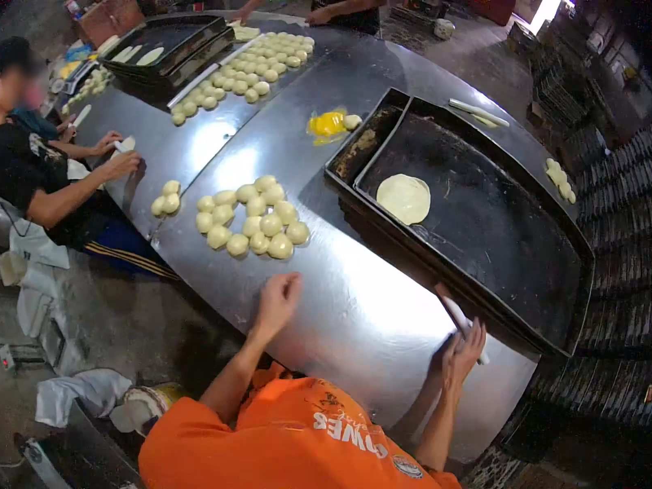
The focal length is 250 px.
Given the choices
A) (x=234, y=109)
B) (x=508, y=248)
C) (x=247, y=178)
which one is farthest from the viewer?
(x=234, y=109)

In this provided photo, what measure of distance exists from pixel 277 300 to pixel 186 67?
2.883 ft

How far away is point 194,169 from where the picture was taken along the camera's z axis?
0.659m

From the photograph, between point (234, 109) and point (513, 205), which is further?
point (234, 109)

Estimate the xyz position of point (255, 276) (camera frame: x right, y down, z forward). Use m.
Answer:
(-0.169, 0.076, 0.579)

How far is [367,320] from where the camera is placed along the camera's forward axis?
1.839 ft

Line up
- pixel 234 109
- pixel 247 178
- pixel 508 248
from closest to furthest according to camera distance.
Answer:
1. pixel 508 248
2. pixel 247 178
3. pixel 234 109

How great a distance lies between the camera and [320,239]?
23.66 inches

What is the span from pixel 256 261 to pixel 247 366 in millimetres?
258

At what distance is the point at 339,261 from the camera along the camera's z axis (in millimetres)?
587

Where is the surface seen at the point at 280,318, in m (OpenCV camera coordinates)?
(-0.085, 0.141, 0.458)

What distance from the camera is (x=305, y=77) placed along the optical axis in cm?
74.3

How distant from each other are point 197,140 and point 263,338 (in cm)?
66.1

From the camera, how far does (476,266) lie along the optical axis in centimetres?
50.2

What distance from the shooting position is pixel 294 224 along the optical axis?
1.960 feet

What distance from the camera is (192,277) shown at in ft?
1.892

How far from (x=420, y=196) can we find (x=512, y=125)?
2.073ft

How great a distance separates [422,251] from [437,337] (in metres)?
0.236

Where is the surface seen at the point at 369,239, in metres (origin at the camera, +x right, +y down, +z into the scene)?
(0.102, -0.013, 0.581)

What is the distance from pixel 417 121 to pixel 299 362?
0.687 meters

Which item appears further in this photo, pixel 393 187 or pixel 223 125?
pixel 223 125

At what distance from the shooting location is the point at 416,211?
53.7cm

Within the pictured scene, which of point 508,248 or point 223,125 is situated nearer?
point 508,248
